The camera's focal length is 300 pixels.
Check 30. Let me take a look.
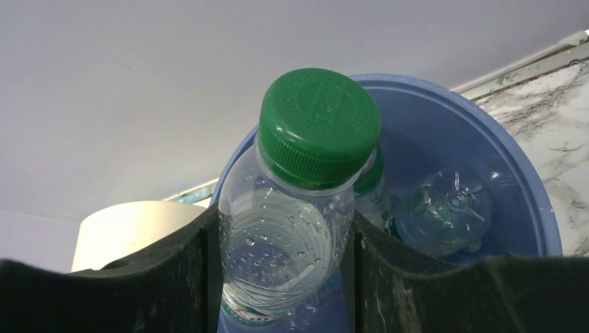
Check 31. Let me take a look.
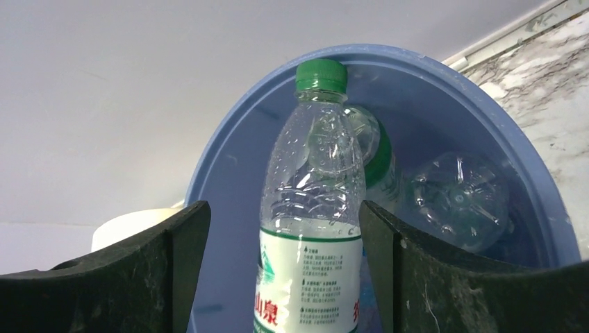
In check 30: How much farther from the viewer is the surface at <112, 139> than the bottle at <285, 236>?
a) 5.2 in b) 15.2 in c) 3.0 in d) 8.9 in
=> b
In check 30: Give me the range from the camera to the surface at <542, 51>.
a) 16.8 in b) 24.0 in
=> a
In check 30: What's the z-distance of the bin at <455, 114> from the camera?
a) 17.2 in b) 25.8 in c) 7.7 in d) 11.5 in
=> c
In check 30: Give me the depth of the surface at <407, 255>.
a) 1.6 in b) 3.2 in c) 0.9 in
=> b
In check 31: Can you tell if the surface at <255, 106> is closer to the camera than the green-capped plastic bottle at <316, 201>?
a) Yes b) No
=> b
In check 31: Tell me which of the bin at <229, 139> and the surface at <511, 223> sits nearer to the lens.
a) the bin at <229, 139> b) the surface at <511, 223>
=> b
